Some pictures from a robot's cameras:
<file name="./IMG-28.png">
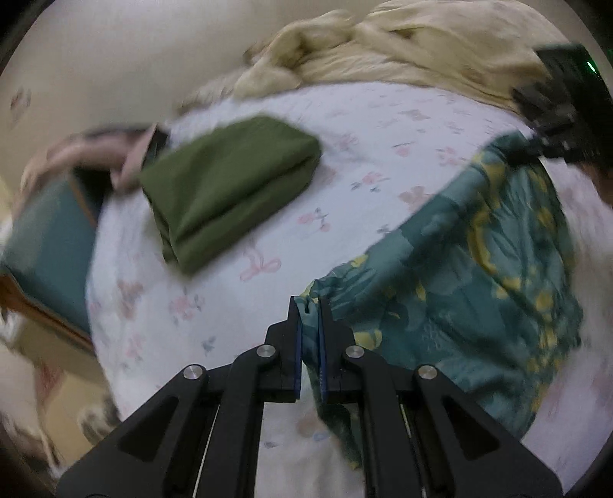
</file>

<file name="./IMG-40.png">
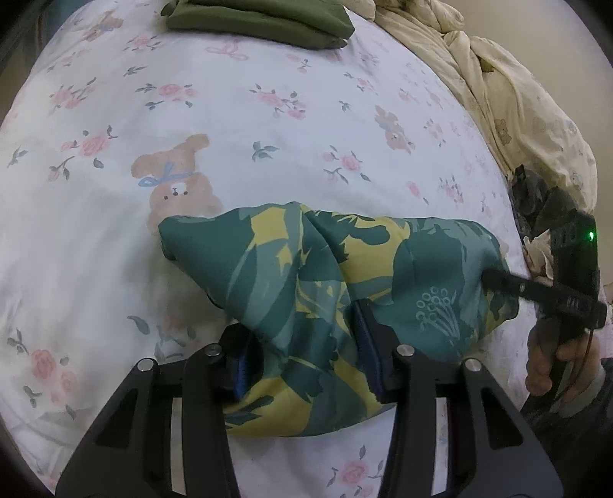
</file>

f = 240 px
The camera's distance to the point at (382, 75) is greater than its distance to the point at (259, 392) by 22.0 cm.
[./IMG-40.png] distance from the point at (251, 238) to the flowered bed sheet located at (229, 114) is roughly 12.1 cm
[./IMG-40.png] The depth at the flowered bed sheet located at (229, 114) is 15.1 cm.
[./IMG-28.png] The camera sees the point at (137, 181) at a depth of 49.2 cm.
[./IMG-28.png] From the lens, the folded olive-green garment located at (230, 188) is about 28.8 cm away.
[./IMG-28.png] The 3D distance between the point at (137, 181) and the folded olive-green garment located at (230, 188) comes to 42.0 cm.
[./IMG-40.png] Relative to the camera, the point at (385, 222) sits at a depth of 12.5 cm.
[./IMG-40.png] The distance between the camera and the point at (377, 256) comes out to 11.4 cm.
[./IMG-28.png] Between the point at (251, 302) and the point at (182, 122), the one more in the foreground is the point at (251, 302).
